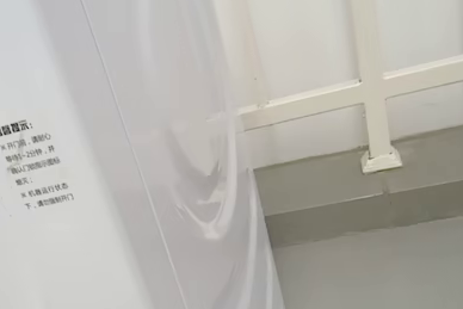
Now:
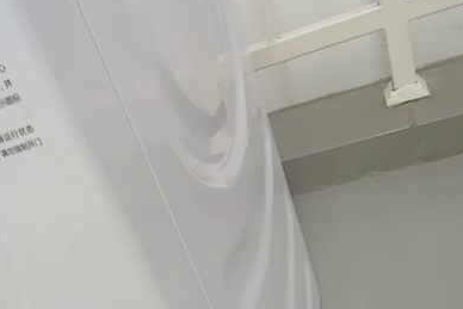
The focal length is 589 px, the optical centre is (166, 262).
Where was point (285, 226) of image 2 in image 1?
[265, 276]
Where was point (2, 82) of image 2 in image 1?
[47, 147]
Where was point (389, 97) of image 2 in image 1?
[365, 164]
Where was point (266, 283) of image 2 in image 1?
out of view
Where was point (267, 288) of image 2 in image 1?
out of view
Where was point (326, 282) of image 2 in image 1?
out of view
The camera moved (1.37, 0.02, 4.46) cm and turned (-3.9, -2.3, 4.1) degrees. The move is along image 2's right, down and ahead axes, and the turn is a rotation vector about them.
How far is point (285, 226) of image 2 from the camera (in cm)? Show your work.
Same point in image 1: (265, 276)
Lens distortion: small
With the camera's turn undone = (265, 276) rotated by (3.9, 2.3, -4.1) degrees = (289, 228)
Parallax in x = 289 − 285 = 4 px, too small to triangulate
Depth ≈ 58.5 cm
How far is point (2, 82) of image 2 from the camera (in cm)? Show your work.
Same point in image 1: (47, 147)
Lens distortion: small
With the camera's turn undone = (47, 147) rotated by (3.9, 2.3, -4.1) degrees = (60, 114)
Parallax in x = 60 − 2 = 58 px
Pixels from centre = 60 − 166 = -106 px
Depth = (focal length × move right − pixels from centre × move ahead) / parallax = (589 × 1.37 − (-106) × 4.46) / 58 = (806.93 − (-472.76)) / 58 = 1279.69 / 58 = 22.1 cm
